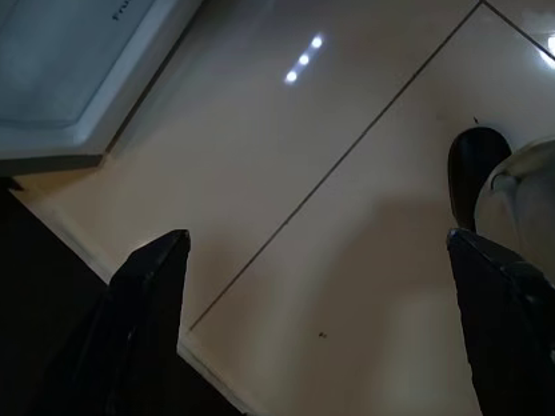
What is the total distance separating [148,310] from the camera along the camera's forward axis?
83 millimetres

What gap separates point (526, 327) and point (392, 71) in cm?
52.7

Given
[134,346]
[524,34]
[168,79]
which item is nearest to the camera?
[134,346]

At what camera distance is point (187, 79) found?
62.1cm

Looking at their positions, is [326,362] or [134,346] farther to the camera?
[326,362]

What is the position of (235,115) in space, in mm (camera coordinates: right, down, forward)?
(-47, -105, 617)

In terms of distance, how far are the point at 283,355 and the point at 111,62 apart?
1.227 feet

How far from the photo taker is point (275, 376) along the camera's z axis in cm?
64.5

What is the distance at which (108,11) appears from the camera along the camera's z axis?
0.492m

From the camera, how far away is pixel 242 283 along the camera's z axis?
0.645 metres

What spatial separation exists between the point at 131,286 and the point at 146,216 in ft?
1.941

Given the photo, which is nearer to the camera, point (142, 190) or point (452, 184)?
point (452, 184)

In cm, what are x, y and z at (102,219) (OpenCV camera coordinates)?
(-21.3, 1.4, 67.2)

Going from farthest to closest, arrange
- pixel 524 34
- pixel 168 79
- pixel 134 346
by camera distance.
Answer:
1. pixel 168 79
2. pixel 524 34
3. pixel 134 346

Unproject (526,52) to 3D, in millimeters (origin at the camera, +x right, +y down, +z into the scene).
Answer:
(249, -156, 537)

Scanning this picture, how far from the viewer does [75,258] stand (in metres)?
0.685

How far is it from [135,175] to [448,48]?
381mm

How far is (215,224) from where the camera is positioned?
0.644 meters

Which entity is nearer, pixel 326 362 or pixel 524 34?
pixel 524 34

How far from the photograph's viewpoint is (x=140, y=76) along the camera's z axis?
1.918 ft

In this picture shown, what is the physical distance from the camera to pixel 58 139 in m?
0.562

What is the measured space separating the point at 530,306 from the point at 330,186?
0.530 m

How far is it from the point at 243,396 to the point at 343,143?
322 millimetres
